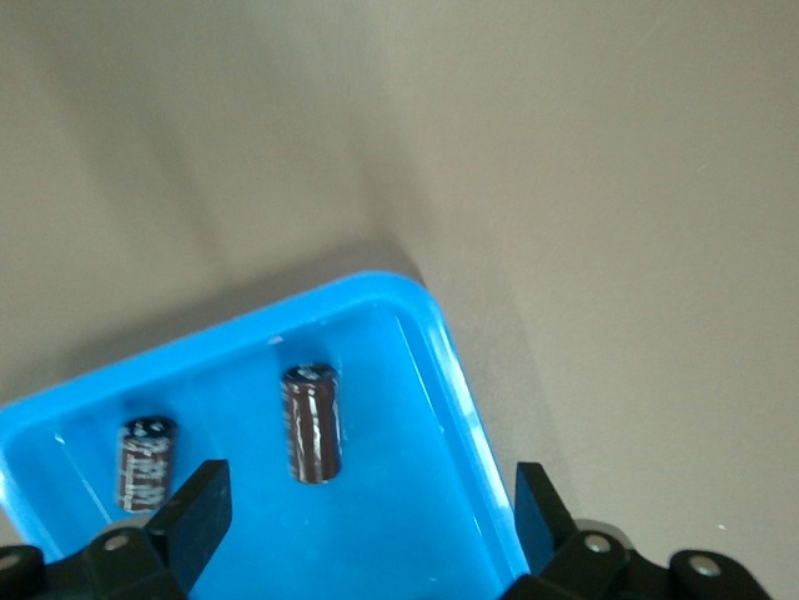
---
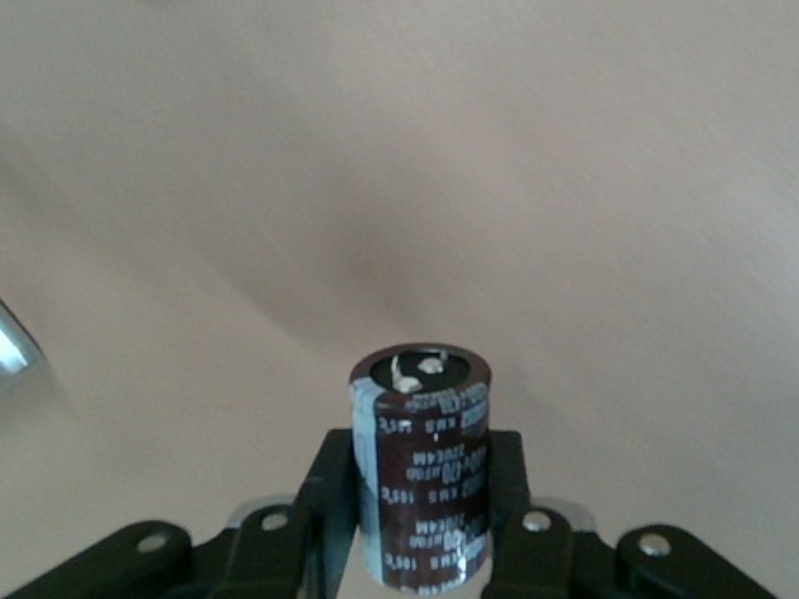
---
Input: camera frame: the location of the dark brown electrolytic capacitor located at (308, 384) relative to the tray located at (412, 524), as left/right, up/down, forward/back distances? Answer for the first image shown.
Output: left by 0.053 m, then up by 0.099 m, then back by 0.062 m
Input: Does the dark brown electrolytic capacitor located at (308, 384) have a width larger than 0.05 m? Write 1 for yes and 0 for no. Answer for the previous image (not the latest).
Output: 0
